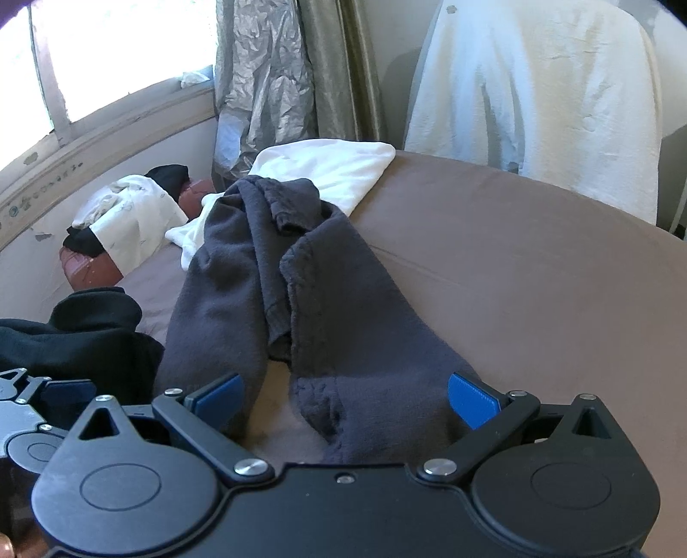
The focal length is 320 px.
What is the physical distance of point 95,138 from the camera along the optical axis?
646 mm

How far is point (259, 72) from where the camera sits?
0.862 meters

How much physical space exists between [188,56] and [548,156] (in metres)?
1.155

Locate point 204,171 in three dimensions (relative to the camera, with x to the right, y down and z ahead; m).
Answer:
(-0.477, -0.425, 0.958)

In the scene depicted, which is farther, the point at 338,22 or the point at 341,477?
the point at 338,22

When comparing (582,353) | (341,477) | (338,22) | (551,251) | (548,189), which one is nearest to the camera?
(341,477)

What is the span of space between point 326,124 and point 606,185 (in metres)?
0.941

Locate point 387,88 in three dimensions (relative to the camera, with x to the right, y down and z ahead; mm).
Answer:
(174, -825, 1066)

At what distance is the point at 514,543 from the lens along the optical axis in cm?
3.3

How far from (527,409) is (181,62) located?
48.82 inches

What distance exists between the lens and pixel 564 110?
1.664ft

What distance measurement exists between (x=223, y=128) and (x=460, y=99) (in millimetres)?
741

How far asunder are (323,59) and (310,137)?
1.013 ft

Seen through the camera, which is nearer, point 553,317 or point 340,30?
point 553,317

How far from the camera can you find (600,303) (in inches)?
11.18

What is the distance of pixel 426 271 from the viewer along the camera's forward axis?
0.368 metres

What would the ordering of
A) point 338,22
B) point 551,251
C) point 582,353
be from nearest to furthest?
point 582,353, point 551,251, point 338,22

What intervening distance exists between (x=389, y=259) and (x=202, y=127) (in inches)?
35.30

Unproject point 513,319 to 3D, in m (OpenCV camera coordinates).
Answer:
(0.175, 0.025, 0.295)

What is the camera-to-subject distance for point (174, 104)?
78.6 centimetres

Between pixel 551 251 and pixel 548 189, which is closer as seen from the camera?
pixel 551 251

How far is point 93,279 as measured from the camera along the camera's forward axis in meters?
0.486

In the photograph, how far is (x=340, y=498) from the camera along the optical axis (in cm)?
4.7
